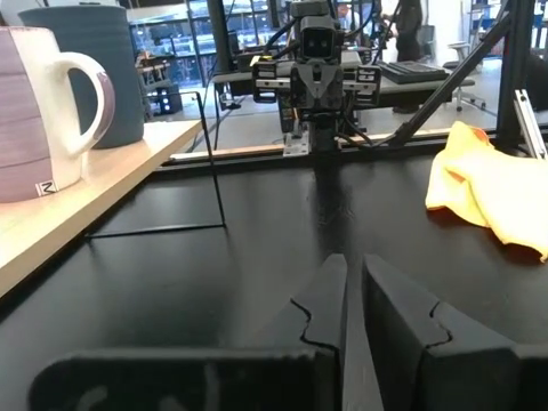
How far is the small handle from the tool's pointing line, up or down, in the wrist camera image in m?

0.065 up

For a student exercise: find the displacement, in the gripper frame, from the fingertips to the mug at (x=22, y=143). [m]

0.200 to the left; 0.016 up; 0.135 forward

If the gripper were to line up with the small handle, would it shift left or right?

left

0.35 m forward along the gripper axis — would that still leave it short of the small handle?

No.

